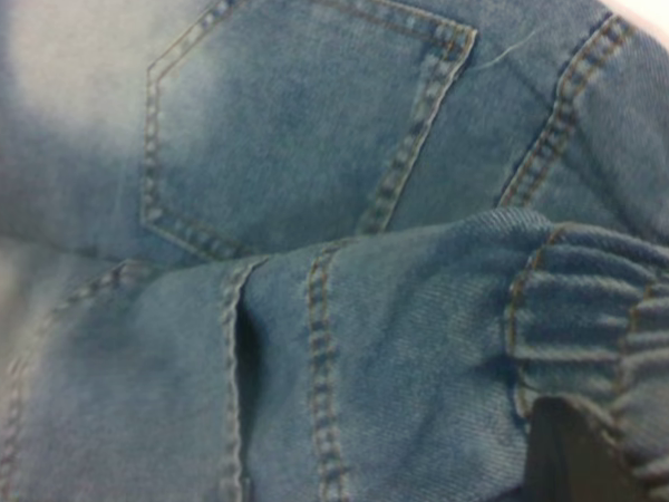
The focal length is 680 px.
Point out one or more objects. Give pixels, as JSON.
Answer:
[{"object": "gathered waistband", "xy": [608, 312]}, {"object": "pocket", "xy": [296, 112]}]

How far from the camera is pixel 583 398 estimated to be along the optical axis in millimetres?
116

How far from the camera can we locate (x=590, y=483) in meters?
0.094

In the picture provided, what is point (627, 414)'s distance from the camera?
108 millimetres

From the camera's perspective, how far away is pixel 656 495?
3.65 inches

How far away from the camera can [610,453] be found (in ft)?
0.336

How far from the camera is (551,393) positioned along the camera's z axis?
12.4cm
